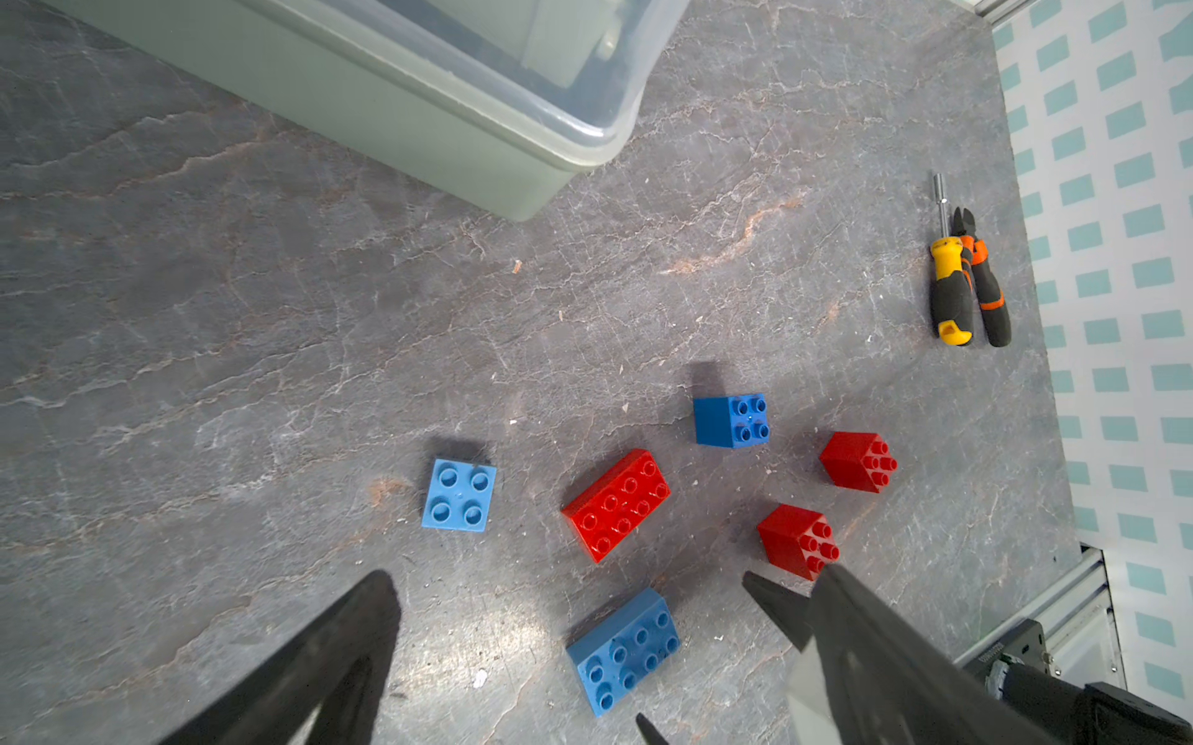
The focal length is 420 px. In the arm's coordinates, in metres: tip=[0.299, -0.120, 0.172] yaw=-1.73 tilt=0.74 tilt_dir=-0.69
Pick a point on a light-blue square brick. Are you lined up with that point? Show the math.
Light-blue square brick: at (460, 496)
Spot straight below the gripper: (488, 501)
Offset right in the picture: about -0.014 m
Offset up in the picture: about 0.004 m
Picture right, in the arm's axes = (cos(yaw), sin(yaw)) = (cos(-1.73), sin(-1.73)) = (-0.159, -0.987)
Picture up, in the arm's axes = (-sin(yaw), cos(yaw)) = (0.987, -0.159)
Move = offset right * picture right + offset up * picture up = -0.014 * (-0.159, -0.987) + 0.004 * (0.987, -0.159) = (0.006, 0.013) m
Target = tip + move = (0.299, -0.120) + (0.006, 0.013) = (0.305, -0.107) m
Distance to move = sqrt(0.006^2 + 0.013^2) = 0.014 m
Lined up (within 0.02 m)? 0.014 < 0.02, so yes
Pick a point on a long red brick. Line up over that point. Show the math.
Long red brick: at (617, 505)
Spot straight below the gripper: (488, 501)
Offset right in the picture: about 0.078 m
Offset up in the picture: about -0.007 m
Picture right, in the arm's axes = (cos(yaw), sin(yaw)) = (cos(-1.73), sin(-1.73)) = (-0.159, -0.987)
Picture up, in the arm's axes = (-sin(yaw), cos(yaw)) = (0.987, -0.159)
Move = offset right * picture right + offset up * picture up = 0.078 * (-0.159, -0.987) + (-0.007) * (0.987, -0.159) = (-0.019, -0.076) m
Target = tip + move = (0.299, -0.120) + (-0.019, -0.076) = (0.280, -0.196) m
Distance to move = sqrt((-0.019)^2 + (-0.076)^2) = 0.078 m
Already lined up (within 0.02 m)? 0.078 >= 0.02, so no
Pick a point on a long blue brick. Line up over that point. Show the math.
Long blue brick: at (623, 649)
Spot straight below the gripper: (488, 501)
Offset right in the picture: about 0.081 m
Offset up in the picture: about -0.084 m
Picture right, in the arm's axes = (cos(yaw), sin(yaw)) = (cos(-1.73), sin(-1.73)) = (-0.159, -0.987)
Picture up, in the arm's axes = (-sin(yaw), cos(yaw)) = (0.987, -0.159)
Move = offset right * picture right + offset up * picture up = 0.081 * (-0.159, -0.987) + (-0.084) * (0.987, -0.159) = (-0.096, -0.067) m
Target = tip + move = (0.299, -0.120) + (-0.096, -0.067) = (0.203, -0.187) m
Distance to move = sqrt((-0.096)^2 + (-0.067)^2) = 0.117 m
Already lined up (within 0.02 m)? 0.117 >= 0.02, so no
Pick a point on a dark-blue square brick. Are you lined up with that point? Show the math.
Dark-blue square brick: at (732, 420)
Spot straight below the gripper: (488, 501)
Offset right in the picture: about 0.154 m
Offset up in the picture: about 0.041 m
Picture right, in the arm's axes = (cos(yaw), sin(yaw)) = (cos(-1.73), sin(-1.73)) = (-0.159, -0.987)
Picture up, in the arm's axes = (-sin(yaw), cos(yaw)) = (0.987, -0.159)
Move = offset right * picture right + offset up * picture up = 0.154 * (-0.159, -0.987) + 0.041 * (0.987, -0.159) = (0.016, -0.159) m
Target = tip + move = (0.299, -0.120) + (0.016, -0.159) = (0.315, -0.279) m
Distance to move = sqrt(0.016^2 + (-0.159)^2) = 0.160 m
Lined up (within 0.02 m)? 0.160 >= 0.02, so no
